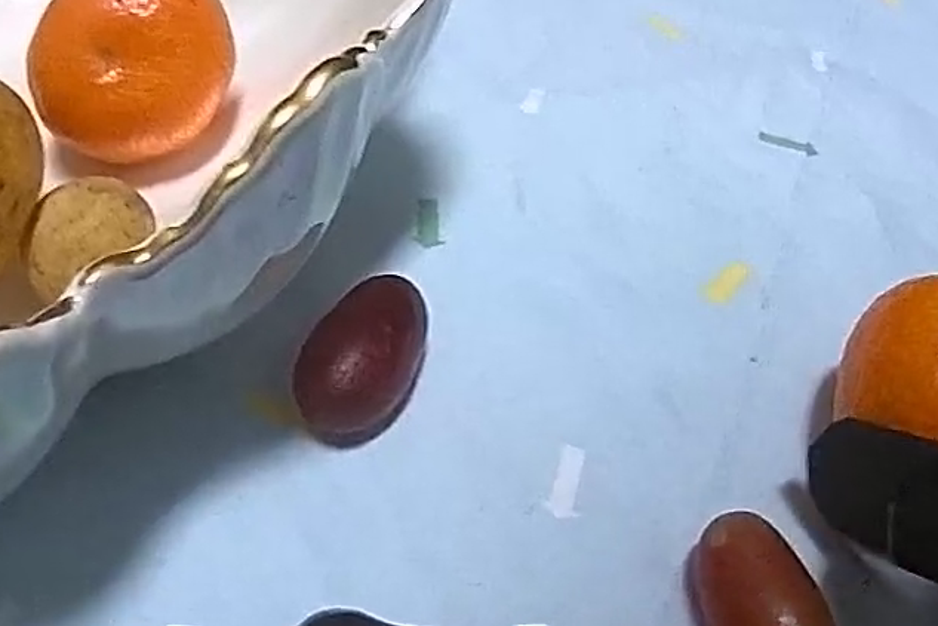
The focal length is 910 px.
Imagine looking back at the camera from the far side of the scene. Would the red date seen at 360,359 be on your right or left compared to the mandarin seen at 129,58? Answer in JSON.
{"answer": "left"}
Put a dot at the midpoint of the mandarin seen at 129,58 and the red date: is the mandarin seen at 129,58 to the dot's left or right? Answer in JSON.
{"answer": "left"}
